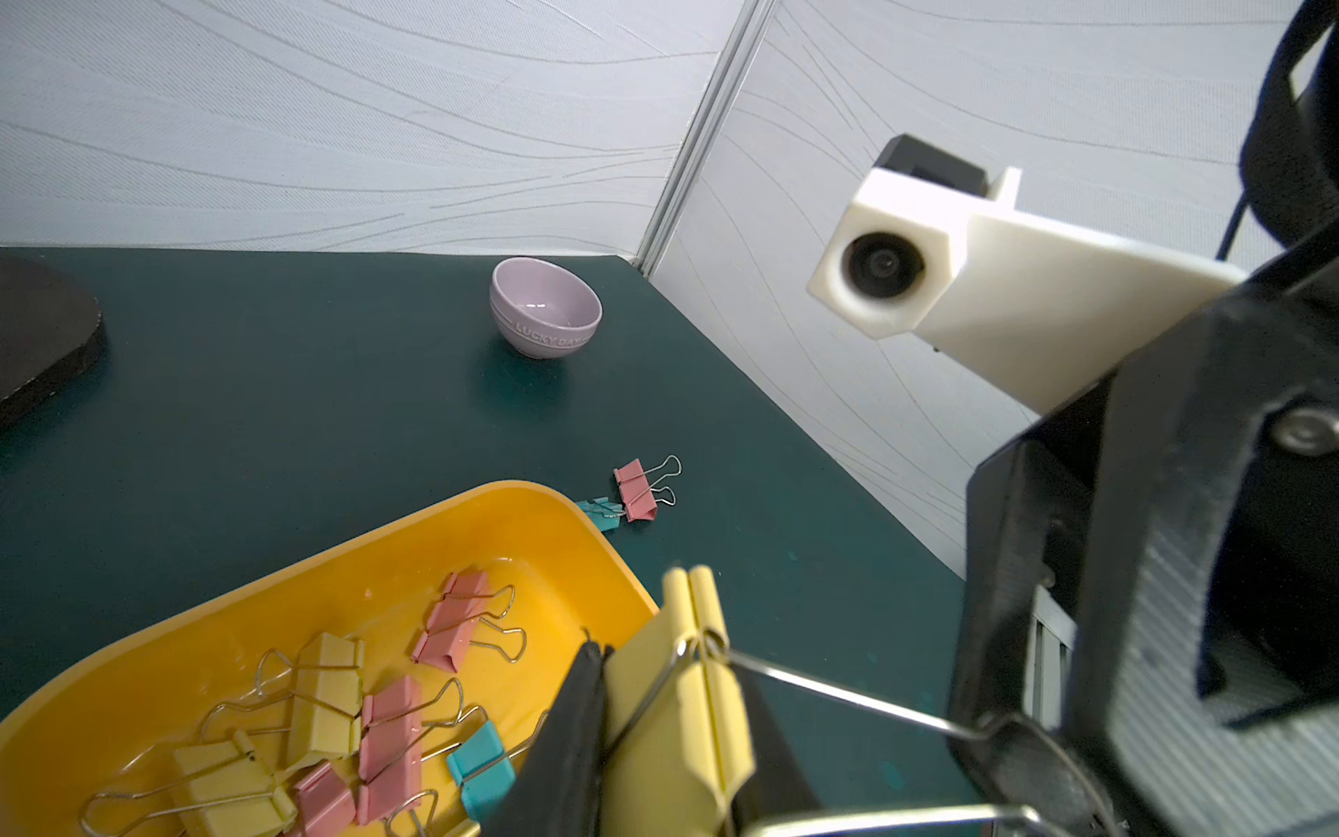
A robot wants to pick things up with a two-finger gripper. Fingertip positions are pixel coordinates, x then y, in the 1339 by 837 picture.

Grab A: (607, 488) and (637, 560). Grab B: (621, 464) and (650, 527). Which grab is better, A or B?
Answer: B

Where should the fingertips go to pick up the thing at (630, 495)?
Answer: [[619, 462], [647, 529]]

